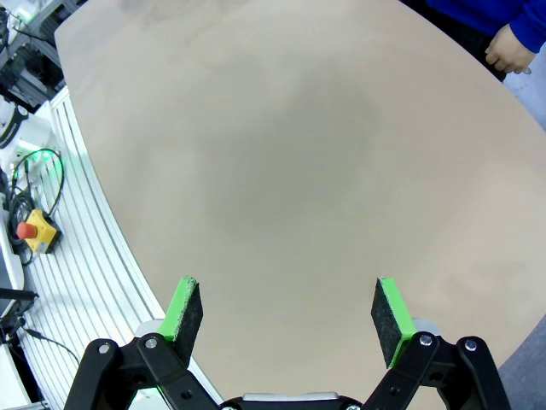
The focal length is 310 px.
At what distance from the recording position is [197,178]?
1.357 feet

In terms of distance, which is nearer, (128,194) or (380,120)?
(380,120)

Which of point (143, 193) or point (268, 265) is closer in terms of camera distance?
point (268, 265)

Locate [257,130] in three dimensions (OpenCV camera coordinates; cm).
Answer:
(-2.1, -11.2, 41.4)

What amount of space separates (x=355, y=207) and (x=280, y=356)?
7.85 inches

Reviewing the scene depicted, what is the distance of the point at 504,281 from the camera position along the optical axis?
0.304 m

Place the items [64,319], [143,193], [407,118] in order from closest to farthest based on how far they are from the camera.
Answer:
[407,118] → [143,193] → [64,319]

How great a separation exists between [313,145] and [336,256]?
0.476 ft

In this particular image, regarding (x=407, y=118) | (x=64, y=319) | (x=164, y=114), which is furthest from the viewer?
(x=64, y=319)

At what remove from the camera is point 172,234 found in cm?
40.2

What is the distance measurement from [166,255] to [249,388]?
0.665 feet

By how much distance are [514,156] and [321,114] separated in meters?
0.288

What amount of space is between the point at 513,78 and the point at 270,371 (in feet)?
6.187

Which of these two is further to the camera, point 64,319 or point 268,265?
point 64,319

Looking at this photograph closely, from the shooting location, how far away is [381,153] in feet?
1.225

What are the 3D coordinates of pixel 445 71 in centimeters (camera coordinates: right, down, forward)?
(26.3, -21.2, 38.3)

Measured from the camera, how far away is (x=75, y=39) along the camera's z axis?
58.7 centimetres

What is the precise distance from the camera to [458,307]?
31.1 cm

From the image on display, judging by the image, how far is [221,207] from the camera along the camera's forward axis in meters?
0.397

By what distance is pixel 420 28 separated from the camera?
40.8cm

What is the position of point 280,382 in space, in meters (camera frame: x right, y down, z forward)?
(0.010, 0.204, 0.332)

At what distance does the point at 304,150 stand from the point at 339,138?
4.8 cm

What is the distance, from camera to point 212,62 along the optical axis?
0.462 m
